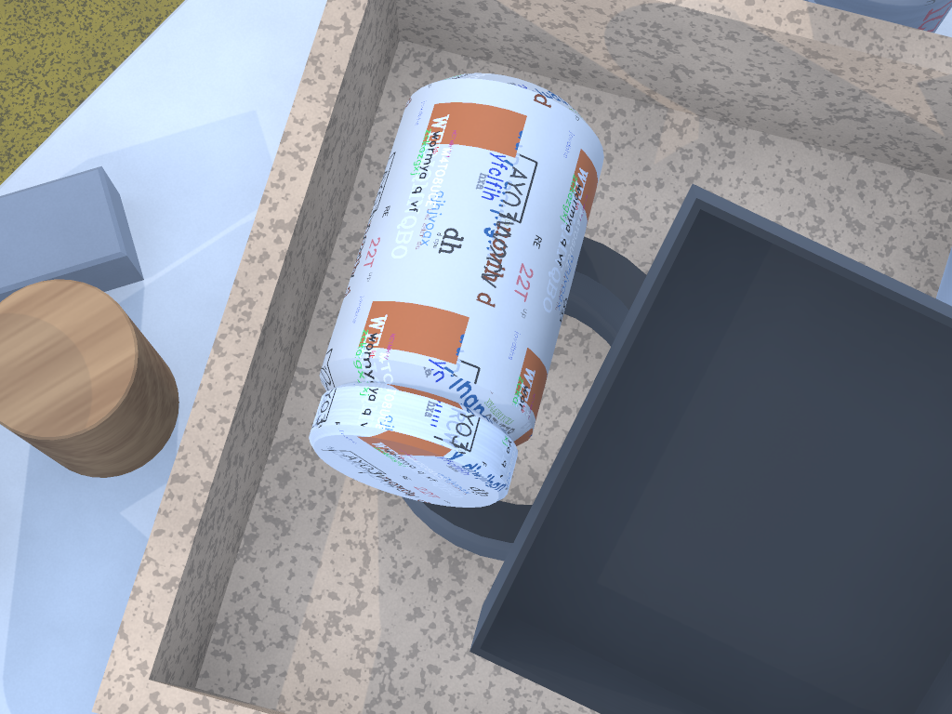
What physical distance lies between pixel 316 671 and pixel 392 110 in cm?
19.6

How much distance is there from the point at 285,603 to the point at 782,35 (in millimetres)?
239

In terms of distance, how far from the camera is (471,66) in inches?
20.59

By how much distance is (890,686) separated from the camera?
1.400 feet

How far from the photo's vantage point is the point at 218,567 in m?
0.452

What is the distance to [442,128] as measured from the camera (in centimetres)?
40.4

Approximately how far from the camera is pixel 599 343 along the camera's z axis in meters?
0.498

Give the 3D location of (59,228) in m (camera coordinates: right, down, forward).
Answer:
(-0.136, -0.042, 0.479)

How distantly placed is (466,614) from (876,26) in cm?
22.5

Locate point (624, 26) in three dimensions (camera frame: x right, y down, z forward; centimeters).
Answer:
(4.8, -10.7, 47.2)

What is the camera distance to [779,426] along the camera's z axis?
16.26 inches

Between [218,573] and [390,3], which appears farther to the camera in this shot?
[390,3]

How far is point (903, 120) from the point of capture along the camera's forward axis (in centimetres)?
48.1

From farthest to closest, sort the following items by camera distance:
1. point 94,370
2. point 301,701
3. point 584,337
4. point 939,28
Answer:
point 939,28, point 584,337, point 301,701, point 94,370

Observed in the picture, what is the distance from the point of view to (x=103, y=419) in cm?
42.6

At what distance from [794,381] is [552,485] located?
0.076m

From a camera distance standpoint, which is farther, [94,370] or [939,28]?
[939,28]
